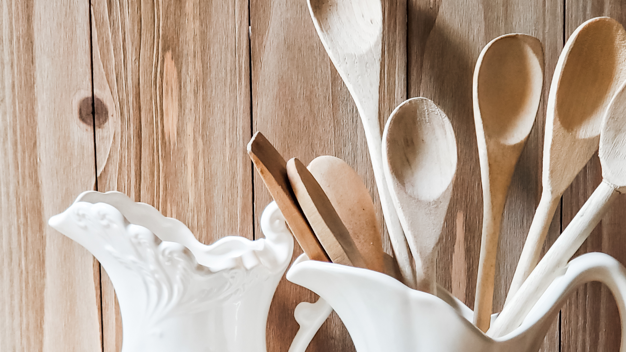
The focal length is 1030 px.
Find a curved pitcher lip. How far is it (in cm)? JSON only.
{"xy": [186, 237], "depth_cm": 67.9}
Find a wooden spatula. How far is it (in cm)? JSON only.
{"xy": [284, 194], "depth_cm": 57.8}
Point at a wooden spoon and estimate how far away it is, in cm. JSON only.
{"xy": [354, 54], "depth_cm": 64.0}
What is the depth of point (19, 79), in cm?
69.4
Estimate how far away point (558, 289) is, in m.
0.581
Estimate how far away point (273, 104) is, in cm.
69.7
